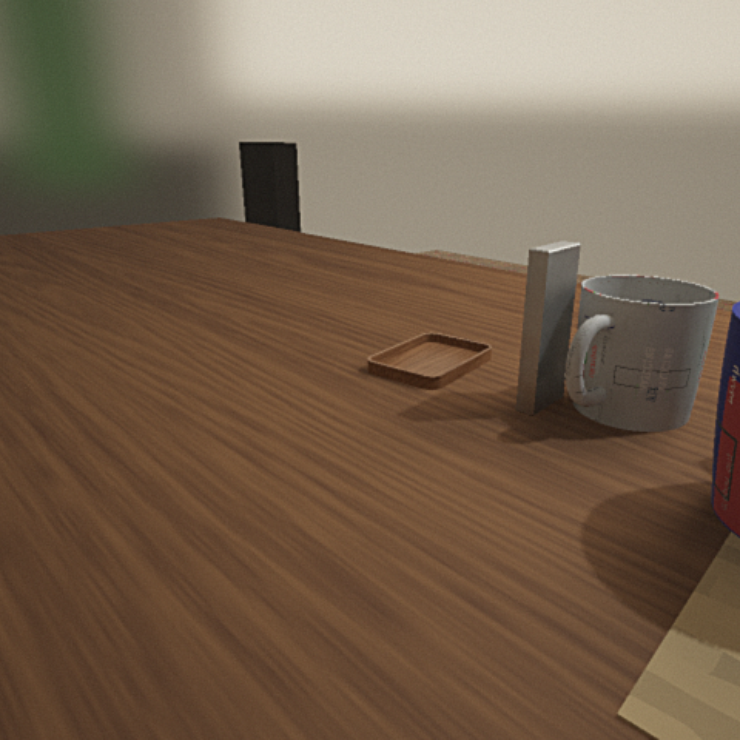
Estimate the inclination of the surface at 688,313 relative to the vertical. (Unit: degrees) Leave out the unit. 0
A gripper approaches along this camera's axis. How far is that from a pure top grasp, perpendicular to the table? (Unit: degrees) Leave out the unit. 69
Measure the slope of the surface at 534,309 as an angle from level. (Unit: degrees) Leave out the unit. 90
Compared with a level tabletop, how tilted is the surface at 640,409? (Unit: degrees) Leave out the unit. 87
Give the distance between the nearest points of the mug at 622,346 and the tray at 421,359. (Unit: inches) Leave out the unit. 3.2
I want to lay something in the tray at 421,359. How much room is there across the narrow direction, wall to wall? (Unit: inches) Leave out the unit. 2.5
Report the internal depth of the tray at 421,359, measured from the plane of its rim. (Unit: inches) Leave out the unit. 0.3
